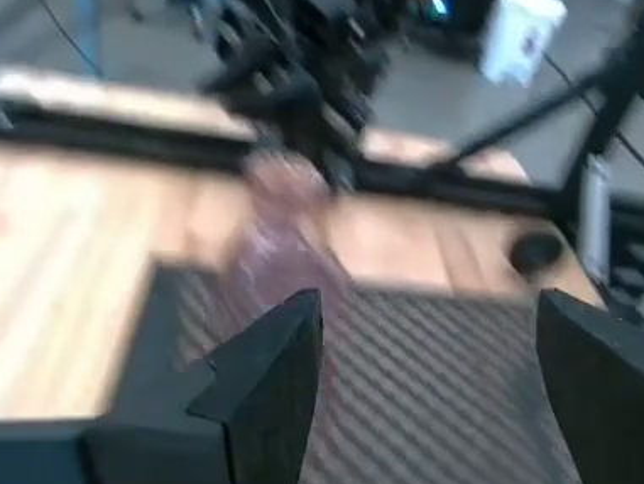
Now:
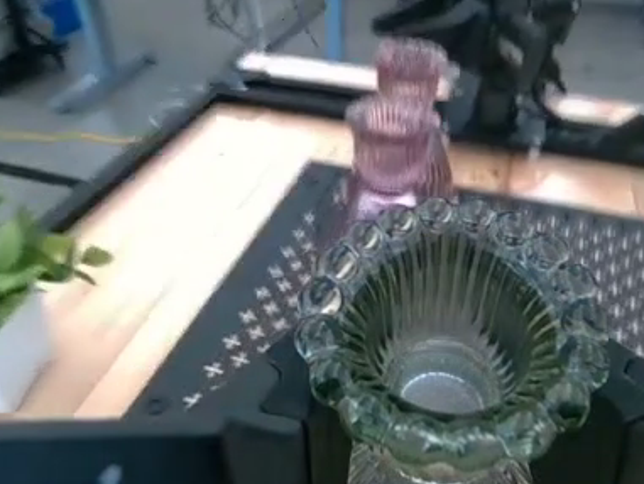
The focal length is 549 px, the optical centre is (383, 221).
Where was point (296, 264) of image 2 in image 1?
hidden
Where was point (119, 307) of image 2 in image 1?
out of view
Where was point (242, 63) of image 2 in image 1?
out of view
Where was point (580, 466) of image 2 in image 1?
on the gripper
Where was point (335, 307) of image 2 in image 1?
moved
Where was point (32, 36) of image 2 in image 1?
out of view
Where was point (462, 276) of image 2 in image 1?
out of view
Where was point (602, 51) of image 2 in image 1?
hidden
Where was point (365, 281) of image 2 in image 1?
moved
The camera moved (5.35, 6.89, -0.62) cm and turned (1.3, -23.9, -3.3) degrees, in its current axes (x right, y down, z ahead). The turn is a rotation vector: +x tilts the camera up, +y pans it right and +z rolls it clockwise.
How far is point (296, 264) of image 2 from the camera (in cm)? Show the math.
Same point in image 1: hidden, so can't triangulate
Estimated depth: about 28.4 cm
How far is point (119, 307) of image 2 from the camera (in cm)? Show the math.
Same point in image 1: out of view, so can't triangulate
Estimated depth: about 44.0 cm
